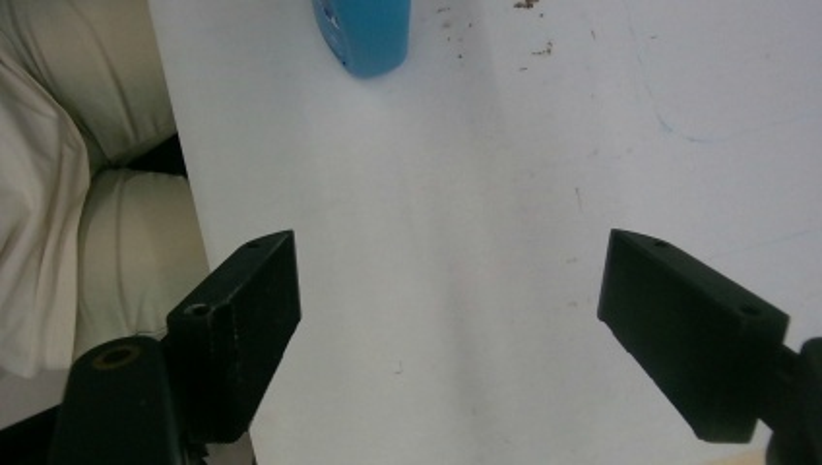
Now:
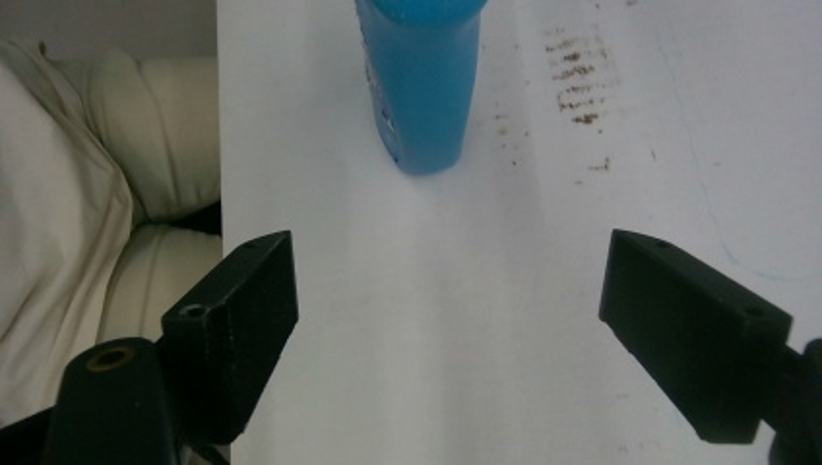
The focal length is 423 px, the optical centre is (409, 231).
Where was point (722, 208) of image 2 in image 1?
[658, 80]
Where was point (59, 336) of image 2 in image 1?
[40, 286]
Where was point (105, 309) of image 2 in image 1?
[81, 255]
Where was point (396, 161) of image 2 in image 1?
[344, 64]
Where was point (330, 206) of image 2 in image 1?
[285, 119]
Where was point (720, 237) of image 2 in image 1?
[656, 107]
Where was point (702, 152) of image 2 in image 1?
[639, 26]
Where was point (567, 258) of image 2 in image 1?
[517, 143]
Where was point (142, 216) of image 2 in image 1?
[100, 158]
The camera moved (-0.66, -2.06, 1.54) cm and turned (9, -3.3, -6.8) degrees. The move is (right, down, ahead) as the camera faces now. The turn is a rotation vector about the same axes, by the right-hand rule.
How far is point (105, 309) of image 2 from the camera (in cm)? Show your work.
Match in image 1: (81, 255)
Lens distortion: small
Without the rotation = (81, 255) rotated by (-9, 3.3, 6.8) degrees = (110, 283)
Parallax in y = 283 - 309 = -26 px
Pixels from centre = 283 - 231 = 52 px
Depth = (focal length × move down - pixels from centre × move ahead) / parallax = (423 × (-2.06) - 52 × 1.54) / (-26) = (-871.38 - 80.08) / (-26) = -951.46 / (-26) = 36.6 cm
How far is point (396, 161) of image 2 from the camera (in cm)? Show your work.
Match in image 1: (344, 64)
Lens distortion: small
Without the rotation = (344, 64) rotated by (-9, 3.3, 6.8) degrees = (387, 133)
Parallax in y = 133 - 161 = -28 px
Pixels from centre = 133 - 231 = -98 px
Depth = (focal length × move down - pixels from centre × move ahead) / parallax = (423 × (-2.06) - (-98) × 1.54) / (-28) = (-871.38 - (-150.92)) / (-28) = -720.46 / (-28) = 25.7 cm
